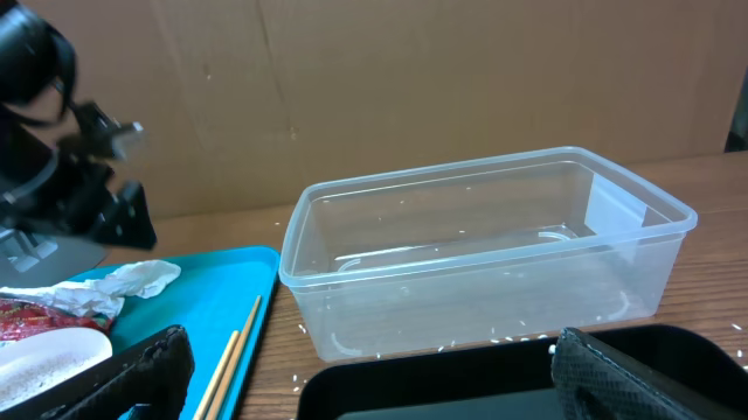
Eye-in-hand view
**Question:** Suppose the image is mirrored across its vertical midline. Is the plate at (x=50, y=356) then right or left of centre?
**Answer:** right

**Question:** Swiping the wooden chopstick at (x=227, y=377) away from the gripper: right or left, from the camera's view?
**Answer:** left

